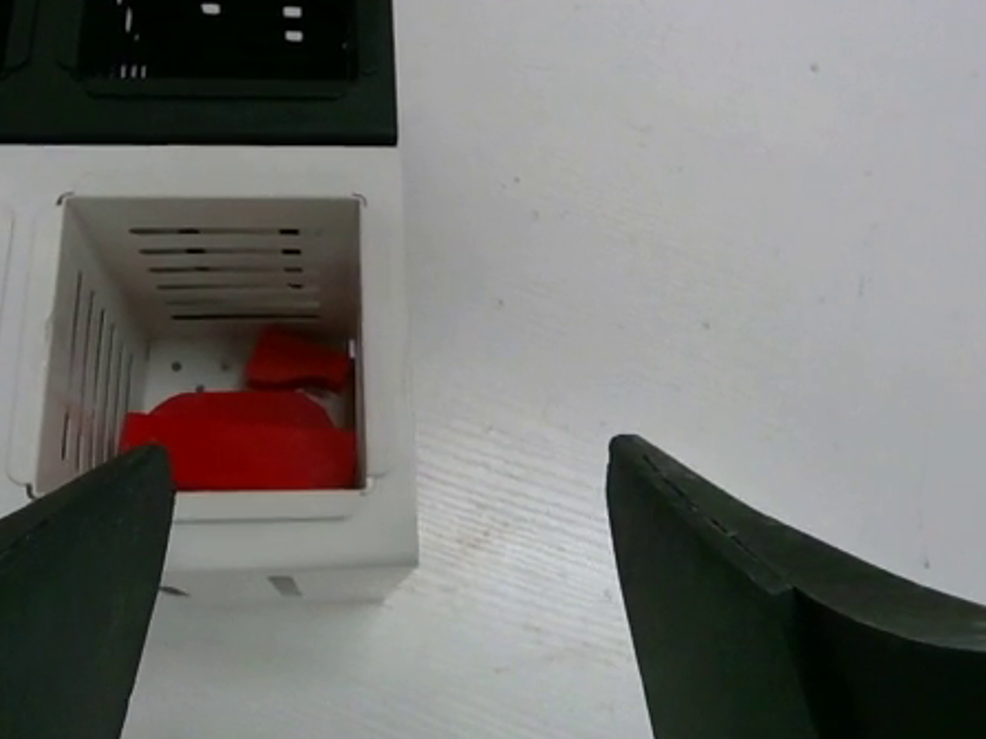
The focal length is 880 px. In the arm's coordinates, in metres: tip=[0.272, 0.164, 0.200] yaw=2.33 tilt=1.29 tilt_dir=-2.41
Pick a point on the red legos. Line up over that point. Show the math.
Red legos: at (245, 433)
Spot straight below the gripper: (377, 521)
Gap right in the picture ≈ -0.036 m
Gap up in the picture ≈ 0.032 m
Picture right, in the arm's axes = (cos(yaw), sin(yaw)) = (cos(2.33), sin(2.33)) = (-0.688, 0.725)
Picture up, in the arm's axes = (-sin(yaw), cos(yaw)) = (-0.725, -0.688)
Move = gap right · picture right + gap up · picture up = -0.036 · (-0.688, 0.725) + 0.032 · (-0.725, -0.688) = (0.002, -0.048) m
New position = tip + move = (0.272, 0.164) + (0.002, -0.048) = (0.274, 0.116) m
Distance to move = √(0.002² + (-0.048)²) = 0.048 m
Lined up already (within 0.02 m)? 0.048 ≥ 0.02, so no
